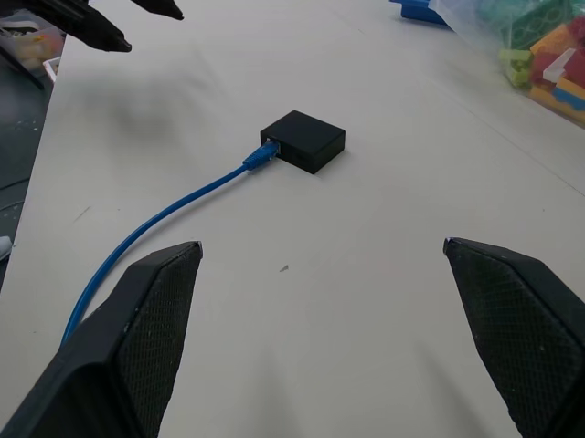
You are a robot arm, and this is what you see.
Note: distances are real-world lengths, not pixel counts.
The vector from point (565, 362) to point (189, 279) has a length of 3 in.
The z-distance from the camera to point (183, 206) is 10 in.
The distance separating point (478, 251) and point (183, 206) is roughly 8 in.
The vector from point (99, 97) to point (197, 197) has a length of 8 in.
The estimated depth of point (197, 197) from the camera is 10 in.
